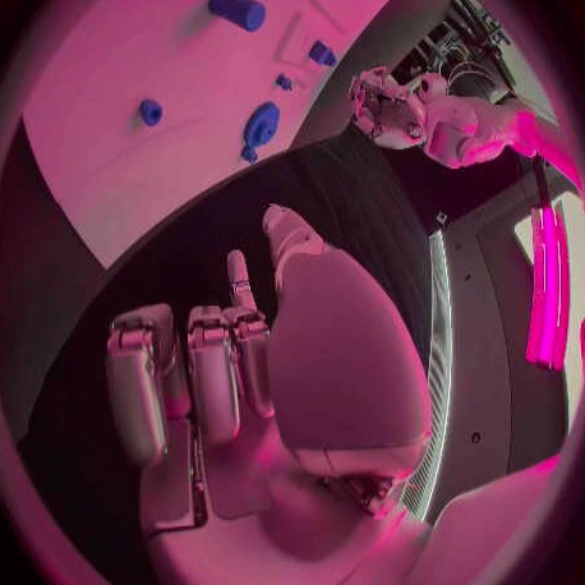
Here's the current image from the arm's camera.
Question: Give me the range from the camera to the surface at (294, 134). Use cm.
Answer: 31.1 cm.

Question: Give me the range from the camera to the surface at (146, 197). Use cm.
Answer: 12.7 cm.

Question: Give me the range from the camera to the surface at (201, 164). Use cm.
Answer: 16.9 cm.

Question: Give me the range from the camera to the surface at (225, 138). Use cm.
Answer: 16.9 cm.

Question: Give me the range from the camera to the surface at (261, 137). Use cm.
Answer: 19.7 cm.

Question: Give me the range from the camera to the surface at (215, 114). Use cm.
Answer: 12.8 cm.

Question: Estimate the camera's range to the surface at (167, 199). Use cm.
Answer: 16.1 cm.

